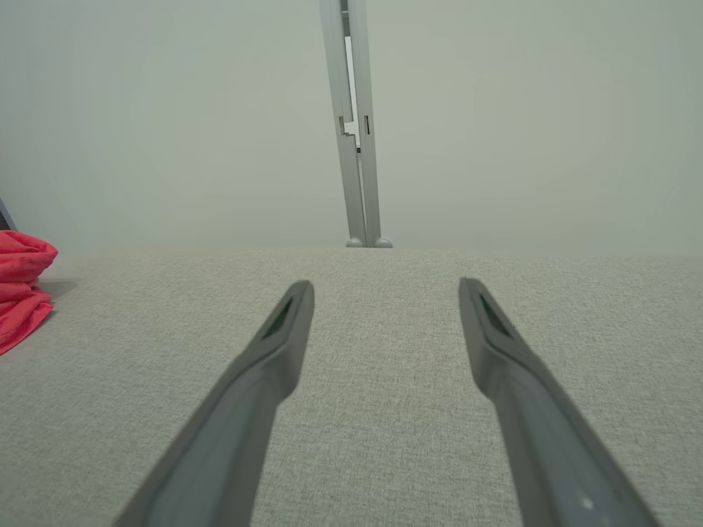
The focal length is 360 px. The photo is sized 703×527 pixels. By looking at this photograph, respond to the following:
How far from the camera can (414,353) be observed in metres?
0.28

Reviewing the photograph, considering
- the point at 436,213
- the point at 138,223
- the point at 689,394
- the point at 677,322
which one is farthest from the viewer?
the point at 138,223

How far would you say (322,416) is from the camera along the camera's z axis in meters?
0.24

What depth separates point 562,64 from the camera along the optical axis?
23.09 inches

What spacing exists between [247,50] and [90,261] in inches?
18.62

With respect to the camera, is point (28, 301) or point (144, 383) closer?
point (144, 383)

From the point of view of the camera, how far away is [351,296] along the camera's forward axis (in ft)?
1.21

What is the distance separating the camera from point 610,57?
563 mm

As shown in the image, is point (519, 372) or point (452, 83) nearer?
point (519, 372)

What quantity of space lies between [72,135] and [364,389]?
1004 mm

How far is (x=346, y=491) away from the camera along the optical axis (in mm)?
202

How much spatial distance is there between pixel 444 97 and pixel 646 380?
0.57m

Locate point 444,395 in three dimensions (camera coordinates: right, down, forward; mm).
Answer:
(65, 92, 248)

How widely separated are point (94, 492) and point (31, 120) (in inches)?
40.80

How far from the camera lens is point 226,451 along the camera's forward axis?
0.06 meters

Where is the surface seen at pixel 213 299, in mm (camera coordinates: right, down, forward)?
(-146, 39, 394)

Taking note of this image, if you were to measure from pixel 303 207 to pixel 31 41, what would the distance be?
699 millimetres

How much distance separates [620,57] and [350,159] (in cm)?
50.3

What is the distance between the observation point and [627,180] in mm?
642

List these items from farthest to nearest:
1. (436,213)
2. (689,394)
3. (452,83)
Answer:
(436,213), (452,83), (689,394)

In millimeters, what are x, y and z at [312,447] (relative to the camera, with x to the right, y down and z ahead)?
(-24, 115, 227)

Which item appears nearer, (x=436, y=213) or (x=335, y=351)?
(x=335, y=351)

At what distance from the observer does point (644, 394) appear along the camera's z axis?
0.23 metres
